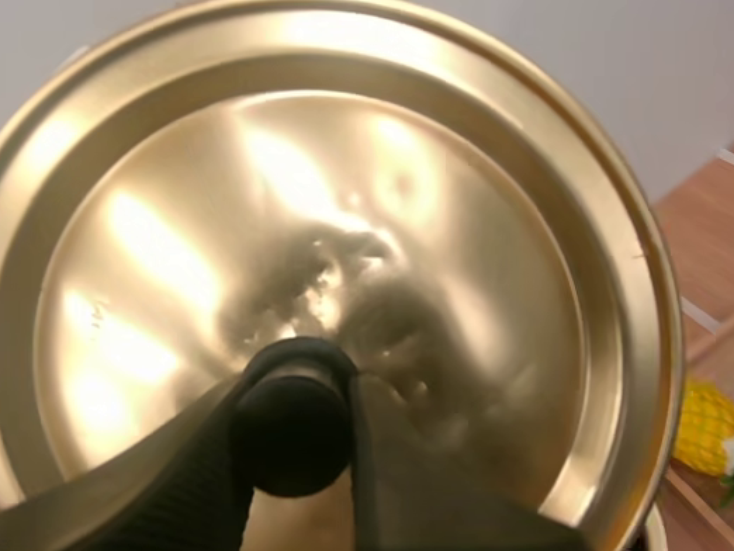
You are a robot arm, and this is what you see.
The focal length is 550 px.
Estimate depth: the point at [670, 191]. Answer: approx. 576 mm
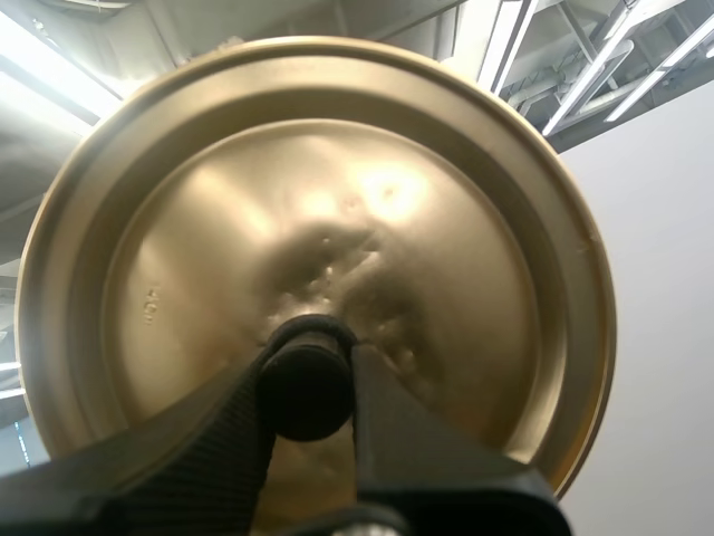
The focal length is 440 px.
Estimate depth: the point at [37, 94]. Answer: approx. 1575 mm
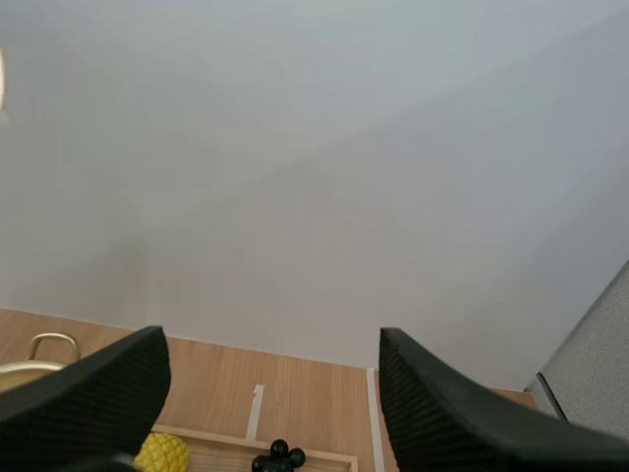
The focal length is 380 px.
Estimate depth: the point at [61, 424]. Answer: approx. 70 mm
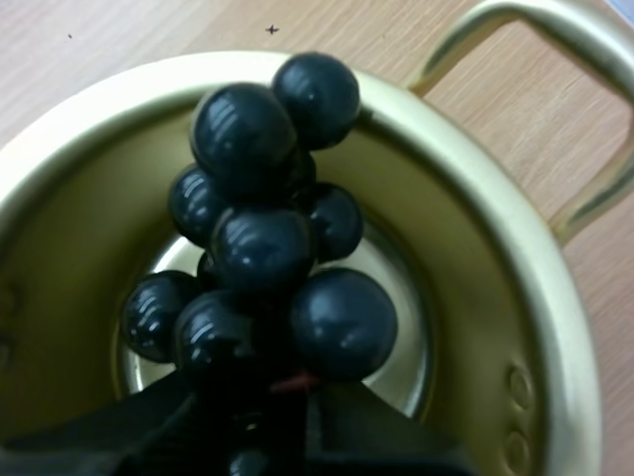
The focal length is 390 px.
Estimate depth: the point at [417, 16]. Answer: approx. 165 mm
